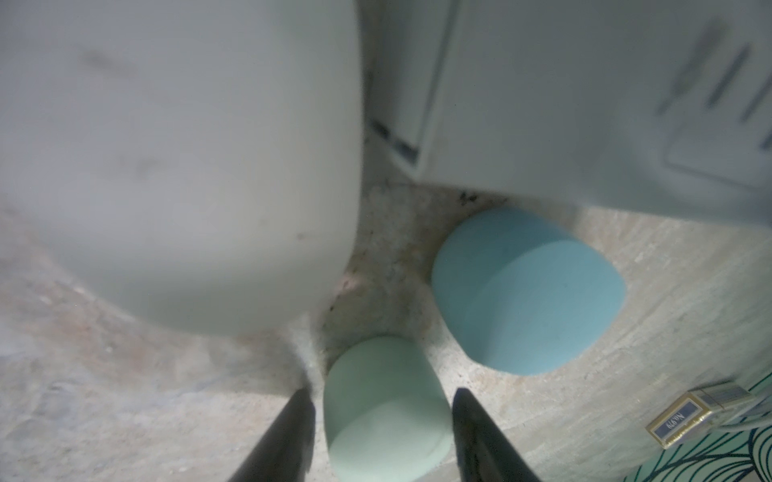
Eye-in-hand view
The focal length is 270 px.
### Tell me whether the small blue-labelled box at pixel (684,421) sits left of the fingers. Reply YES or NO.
NO

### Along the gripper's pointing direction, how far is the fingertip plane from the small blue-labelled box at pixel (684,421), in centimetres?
9.2 centimetres

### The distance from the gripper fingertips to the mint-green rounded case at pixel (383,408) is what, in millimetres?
23 millimetres

